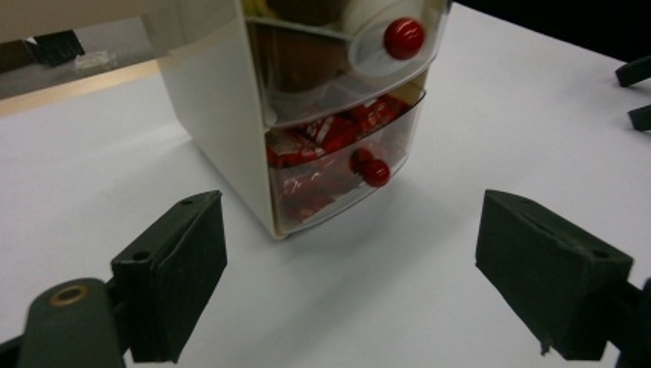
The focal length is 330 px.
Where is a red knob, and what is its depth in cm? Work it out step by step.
Location: (406, 32)
Endpoints: (384, 39), (424, 39)
Span in the image = 424 − 384 = 40 px
Physical span ≈ 1.6 cm
Distance = focal length × physical span / span in the image = 330 × 1.6 / 40 = 13.2 cm
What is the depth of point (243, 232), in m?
0.237
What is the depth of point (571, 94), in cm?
38.1
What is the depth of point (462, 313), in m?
0.200
